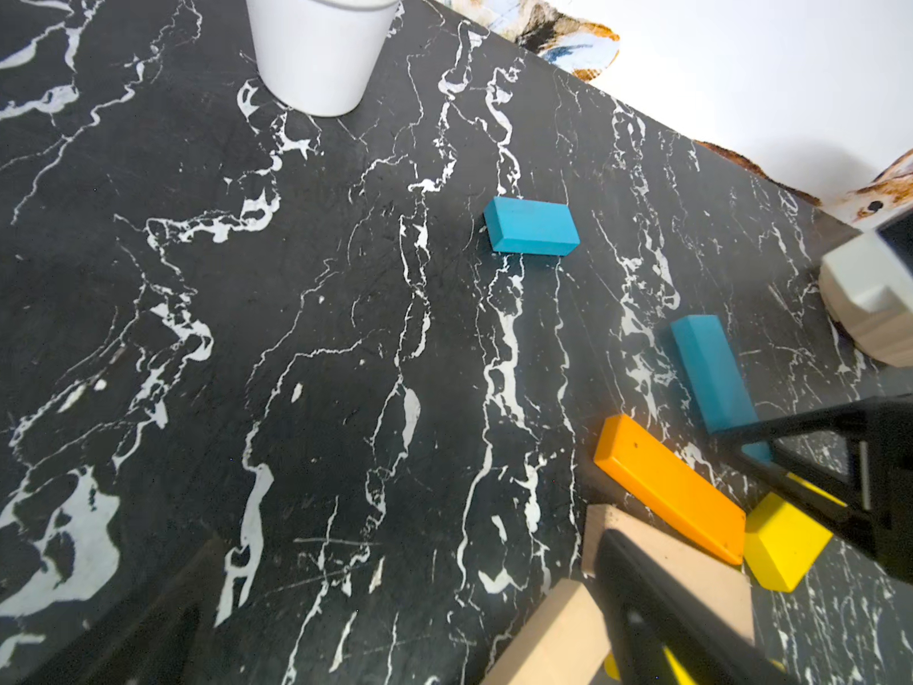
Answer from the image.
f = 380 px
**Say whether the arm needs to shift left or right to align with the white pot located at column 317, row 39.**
left

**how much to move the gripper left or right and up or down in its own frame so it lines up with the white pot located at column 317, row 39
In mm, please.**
left: 47 mm, up: 124 mm

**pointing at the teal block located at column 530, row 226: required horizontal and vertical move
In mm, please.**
right: 74 mm, up: 35 mm

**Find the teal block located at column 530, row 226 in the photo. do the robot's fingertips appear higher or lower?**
lower

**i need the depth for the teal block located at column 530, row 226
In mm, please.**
~238 mm

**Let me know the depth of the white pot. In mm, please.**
~192 mm

